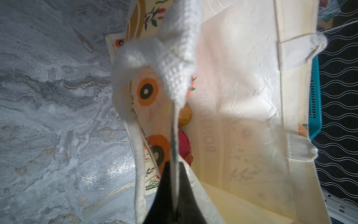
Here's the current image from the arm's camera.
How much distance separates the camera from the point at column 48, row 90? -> 23.7 cm
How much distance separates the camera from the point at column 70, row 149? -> 25.2 cm
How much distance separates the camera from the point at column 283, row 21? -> 15.3 cm
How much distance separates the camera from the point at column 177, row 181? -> 7.0 cm
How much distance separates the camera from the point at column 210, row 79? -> 26.9 cm
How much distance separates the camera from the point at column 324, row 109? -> 56.2 cm
